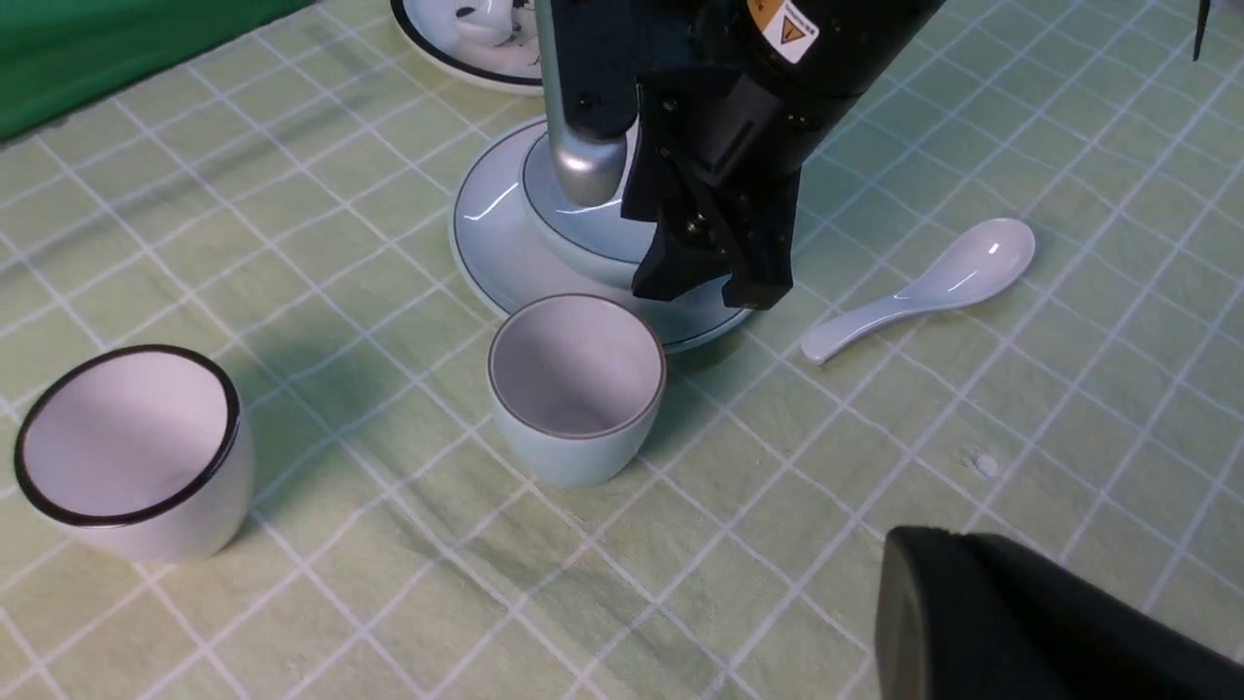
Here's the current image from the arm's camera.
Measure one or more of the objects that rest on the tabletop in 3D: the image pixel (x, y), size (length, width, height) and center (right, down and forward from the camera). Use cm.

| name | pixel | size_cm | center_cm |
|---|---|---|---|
| light blue cup | [577, 382] | [7.1, 6.9, 7.4] | [-2.1, 2.6, 38.6] |

